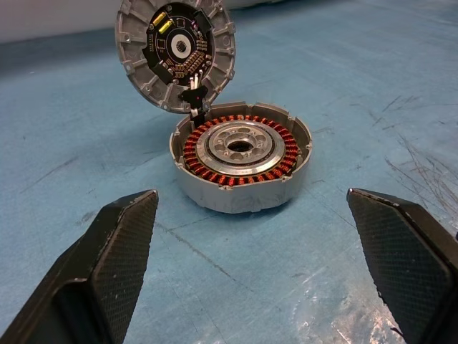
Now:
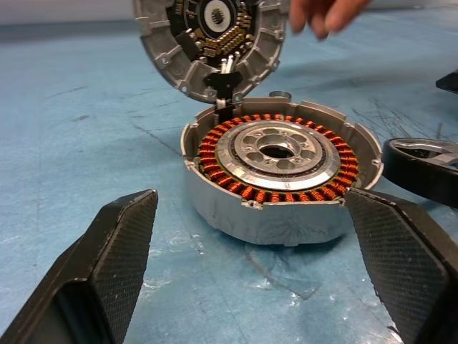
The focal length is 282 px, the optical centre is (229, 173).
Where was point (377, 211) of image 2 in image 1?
on the gripper
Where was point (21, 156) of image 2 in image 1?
hidden
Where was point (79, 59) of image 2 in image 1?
[60, 109]
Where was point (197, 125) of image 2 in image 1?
moved
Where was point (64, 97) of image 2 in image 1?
[59, 182]
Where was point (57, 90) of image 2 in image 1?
[47, 170]
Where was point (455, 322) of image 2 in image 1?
on the gripper
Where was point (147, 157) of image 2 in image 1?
[181, 281]
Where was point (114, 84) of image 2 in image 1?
[111, 150]
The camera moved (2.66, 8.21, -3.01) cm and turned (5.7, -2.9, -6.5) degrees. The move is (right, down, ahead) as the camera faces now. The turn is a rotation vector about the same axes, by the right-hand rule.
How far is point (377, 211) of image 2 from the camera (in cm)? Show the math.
In image 1: it moves with the camera, so can't triangulate
Depth ≈ 8.2 cm
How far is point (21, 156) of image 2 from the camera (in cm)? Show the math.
In image 1: hidden, so can't triangulate
Depth ≈ 17.6 cm
